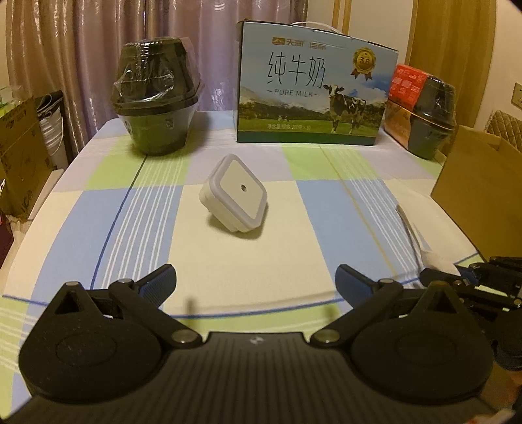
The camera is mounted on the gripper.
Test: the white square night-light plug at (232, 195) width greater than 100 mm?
No.
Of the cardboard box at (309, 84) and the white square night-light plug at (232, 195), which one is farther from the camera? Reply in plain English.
I'd go with the cardboard box.
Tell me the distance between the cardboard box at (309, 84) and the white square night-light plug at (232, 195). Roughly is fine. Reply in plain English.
Around 240 mm, point to point.
